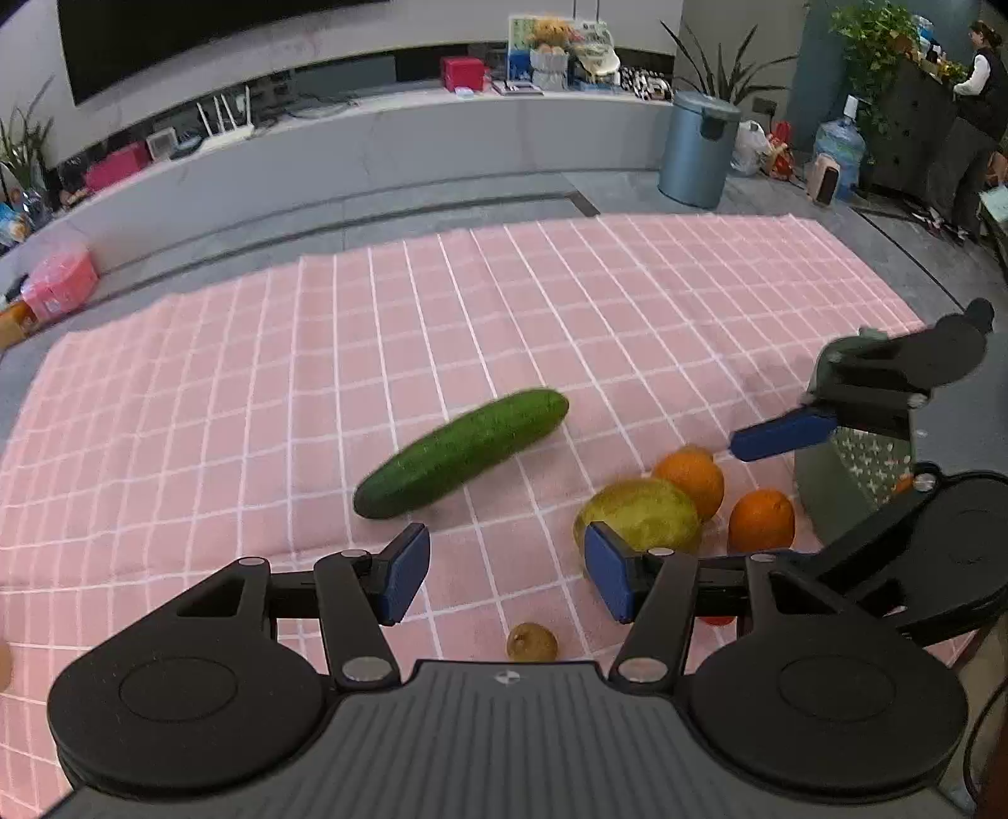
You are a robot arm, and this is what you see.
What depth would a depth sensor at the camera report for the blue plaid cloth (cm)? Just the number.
not in frame
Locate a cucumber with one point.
460,454
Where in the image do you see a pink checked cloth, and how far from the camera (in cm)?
265,391, 35.2 centimeters
